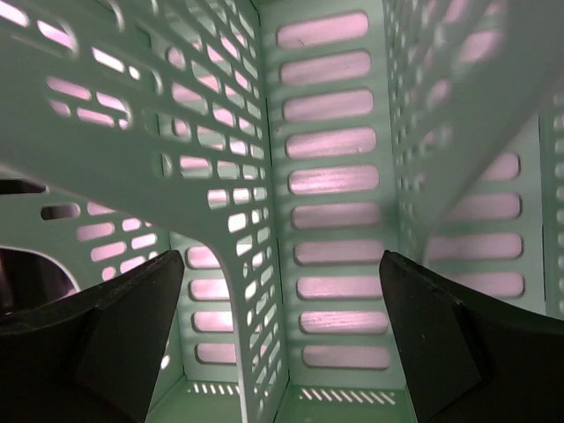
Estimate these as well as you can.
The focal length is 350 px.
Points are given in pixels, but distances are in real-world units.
Question: What's the spatial distance between the point at (218, 385) and the point at (25, 170)?
Answer: Somewhere around 226 millimetres.

Question: Estimate the distance between the camera and the point at (478, 252).
Answer: It's roughly 208 millimetres from the lens.

Question: distance from camera to the point at (25, 170)?
Answer: Around 79 millimetres.

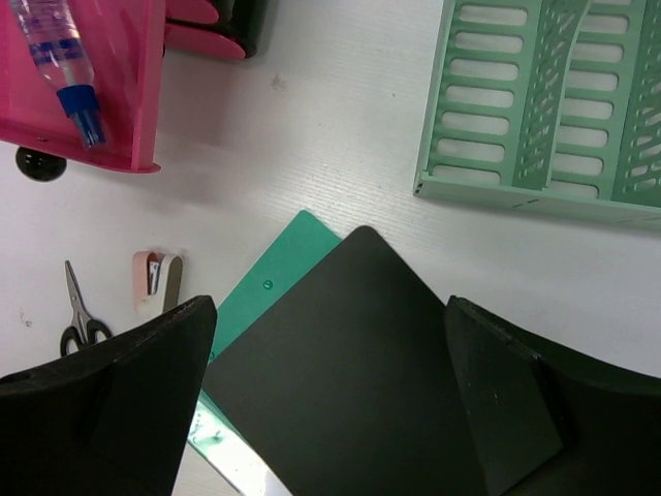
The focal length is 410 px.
Question: What's the spatial distance between the point at (466, 463) and the point at (32, 292)?
Answer: Somewhere around 456 millimetres.

Question: Estimate the distance between the camera and the point at (222, 345).
Answer: It's roughly 379 millimetres from the lens.

Question: distance from camera to the point at (32, 292)?
Answer: Around 420 millimetres.

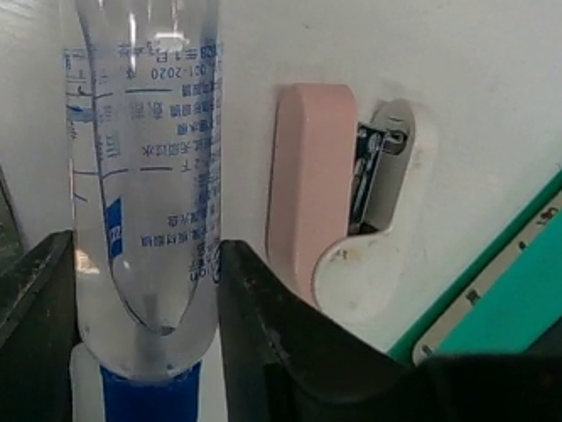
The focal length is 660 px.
Question: What's the spatial distance between the point at (154, 59) and the point at (351, 132)?
Answer: Somewhere around 82 millimetres.

Question: Estimate the distance between the camera and the point at (464, 171).
Answer: It's roughly 229 millimetres from the lens.

Question: distance from camera to the point at (351, 132)?
Answer: Around 183 millimetres.

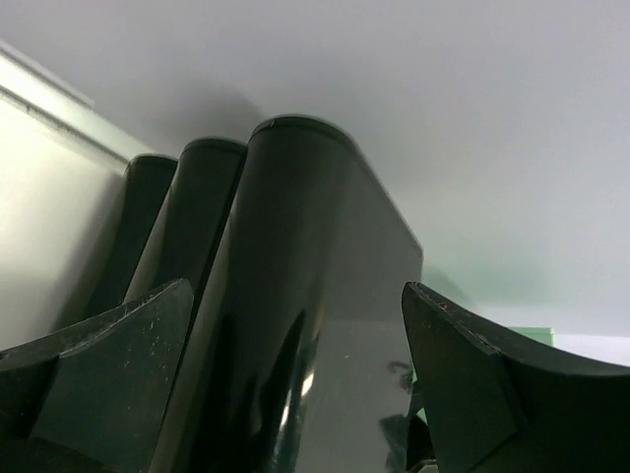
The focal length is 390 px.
Question: What's the spatial distance between the point at (363, 26) and the point at (120, 162)?
Answer: Somewhere around 206 millimetres.

Question: Estimate the distance between the camera and the point at (363, 26).
Answer: It's roughly 183 millimetres from the lens.

Question: distance from camera to the point at (319, 267)?
Answer: Around 172 millimetres.

